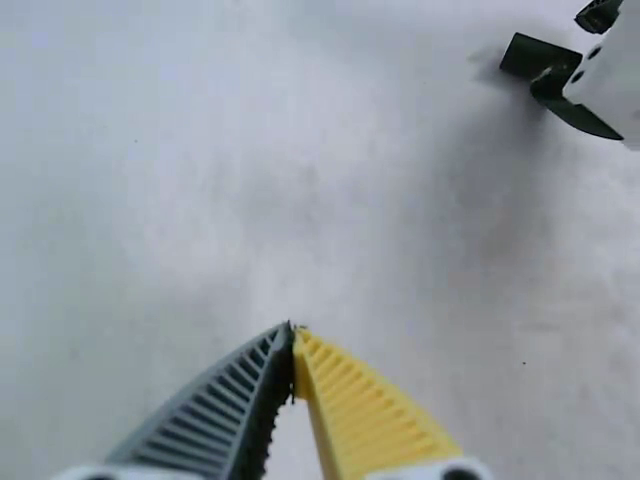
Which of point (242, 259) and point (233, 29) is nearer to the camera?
point (242, 259)

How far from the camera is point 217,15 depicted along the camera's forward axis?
23.8 cm

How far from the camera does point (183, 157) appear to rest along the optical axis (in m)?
0.209

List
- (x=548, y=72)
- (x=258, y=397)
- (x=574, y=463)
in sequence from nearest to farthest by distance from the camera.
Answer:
(x=258, y=397) < (x=574, y=463) < (x=548, y=72)

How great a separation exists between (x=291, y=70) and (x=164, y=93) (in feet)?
0.208

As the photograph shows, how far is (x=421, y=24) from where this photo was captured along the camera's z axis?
8.93 inches

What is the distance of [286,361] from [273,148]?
0.120 m

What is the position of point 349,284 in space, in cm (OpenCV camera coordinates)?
(1.1, 1.8, 18.4)

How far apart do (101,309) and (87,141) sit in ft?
0.272

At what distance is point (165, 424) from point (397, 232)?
0.429ft

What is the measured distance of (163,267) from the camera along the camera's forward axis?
19.0cm

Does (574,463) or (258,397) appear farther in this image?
(574,463)

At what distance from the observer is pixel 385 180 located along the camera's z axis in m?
0.200

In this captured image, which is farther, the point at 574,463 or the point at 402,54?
the point at 402,54

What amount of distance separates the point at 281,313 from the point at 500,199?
0.105 metres

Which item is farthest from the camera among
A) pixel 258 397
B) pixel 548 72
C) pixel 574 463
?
pixel 548 72

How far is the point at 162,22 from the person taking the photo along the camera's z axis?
0.238 metres

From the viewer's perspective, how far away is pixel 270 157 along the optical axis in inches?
8.15

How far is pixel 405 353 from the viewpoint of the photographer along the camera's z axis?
0.174m

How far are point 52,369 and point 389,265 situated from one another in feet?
0.454

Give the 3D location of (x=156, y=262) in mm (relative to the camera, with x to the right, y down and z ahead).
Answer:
(-69, 9, 190)

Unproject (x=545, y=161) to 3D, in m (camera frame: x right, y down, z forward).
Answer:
(0.098, -0.035, 0.198)

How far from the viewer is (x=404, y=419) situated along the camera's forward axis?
86 mm
